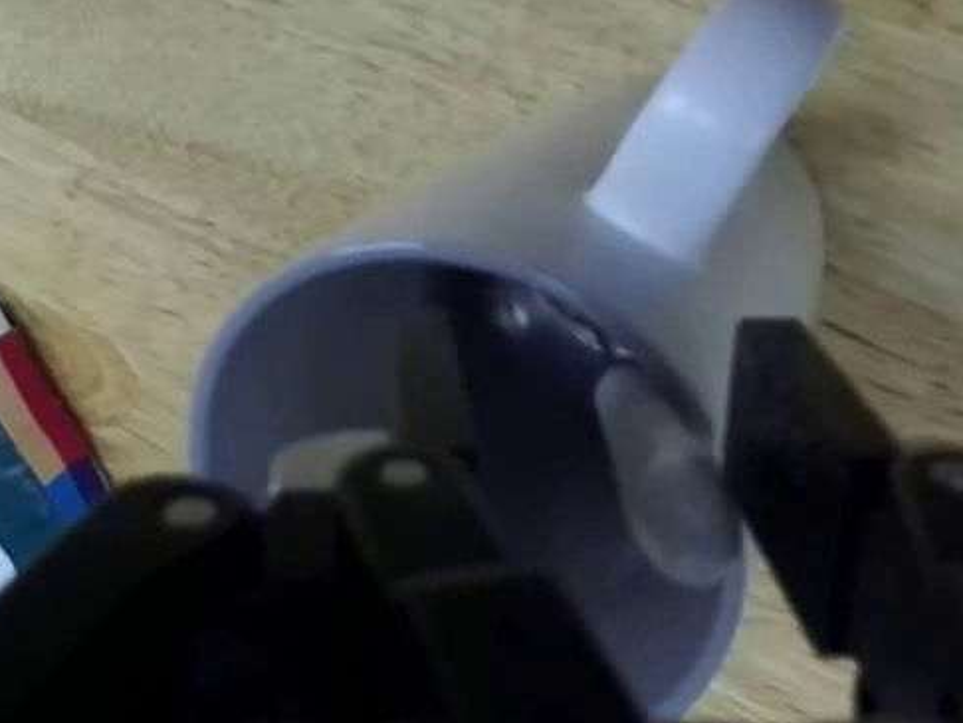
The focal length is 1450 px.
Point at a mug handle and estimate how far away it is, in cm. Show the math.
Position in the image: (722, 102)
Edges: (666, 73), (774, 141)
Apparent size = √((774 - 666)² + (141 - 73)²) = 128 px
True size ≈ 1.7 cm
Depth = focal length · true size / apparent size = 1450 · 1.7 / 128 = 19.3 cm
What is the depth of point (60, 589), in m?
0.11
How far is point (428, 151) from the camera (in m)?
0.33
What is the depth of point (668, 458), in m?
0.18
